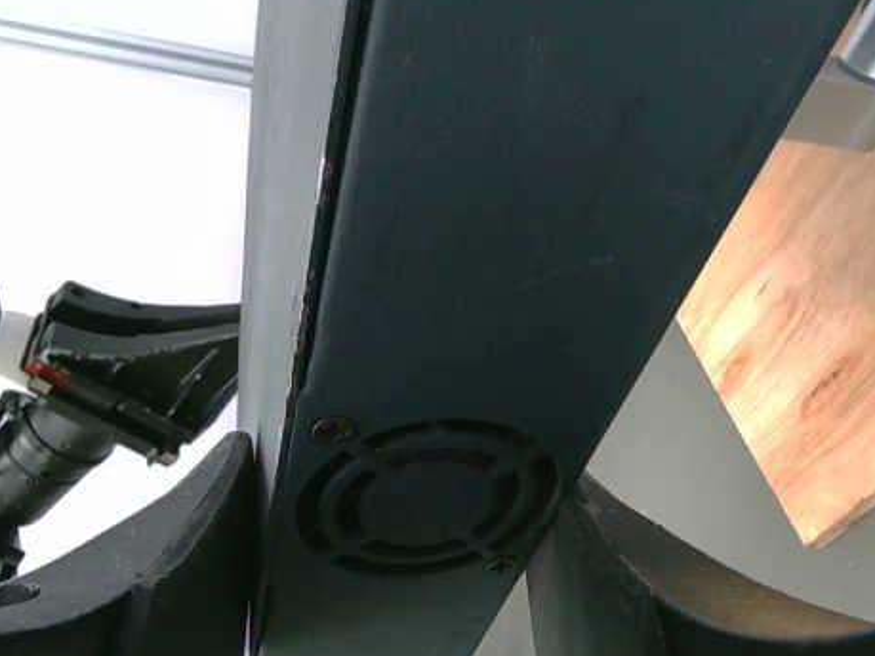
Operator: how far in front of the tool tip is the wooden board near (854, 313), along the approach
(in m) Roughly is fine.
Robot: 0.17 m in the pointing direction.
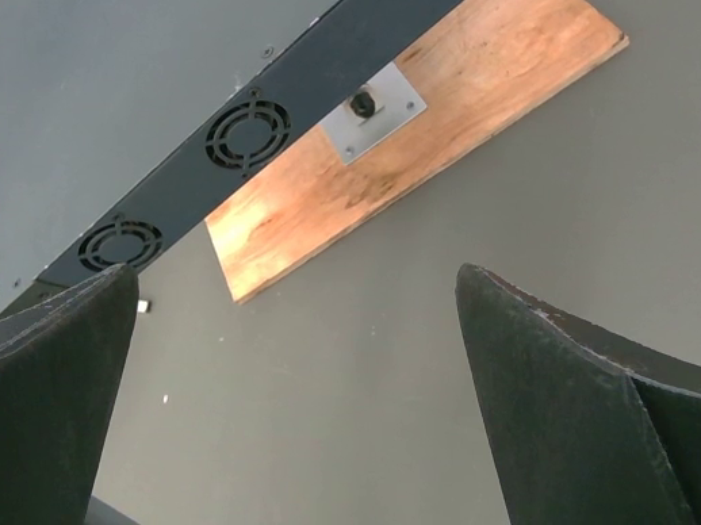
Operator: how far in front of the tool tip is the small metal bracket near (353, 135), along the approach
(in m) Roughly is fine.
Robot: 0.32 m in the pointing direction.
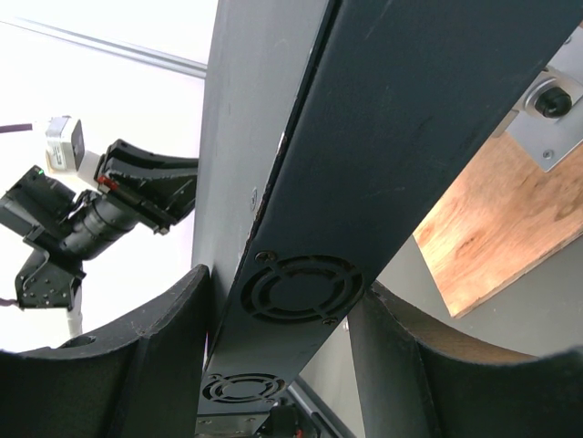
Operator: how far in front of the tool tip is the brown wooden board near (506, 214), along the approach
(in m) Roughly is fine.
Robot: 0.15 m in the pointing direction.
